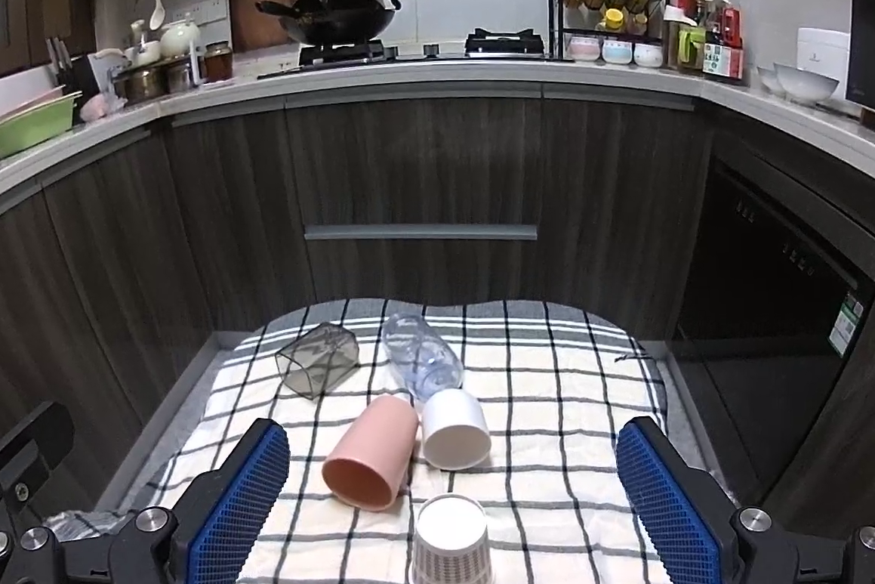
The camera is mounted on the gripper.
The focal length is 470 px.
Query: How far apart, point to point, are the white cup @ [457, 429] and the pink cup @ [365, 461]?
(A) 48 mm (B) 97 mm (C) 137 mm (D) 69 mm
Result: B
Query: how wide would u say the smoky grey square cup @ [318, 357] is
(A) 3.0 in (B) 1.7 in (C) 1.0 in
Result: A
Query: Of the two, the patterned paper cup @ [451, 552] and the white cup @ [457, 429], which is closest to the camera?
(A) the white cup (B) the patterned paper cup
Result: B
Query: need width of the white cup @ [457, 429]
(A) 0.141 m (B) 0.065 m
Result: B
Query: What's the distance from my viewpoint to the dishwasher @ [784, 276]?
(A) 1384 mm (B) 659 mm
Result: B
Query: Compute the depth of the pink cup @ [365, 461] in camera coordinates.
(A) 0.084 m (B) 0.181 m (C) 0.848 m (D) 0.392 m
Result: D
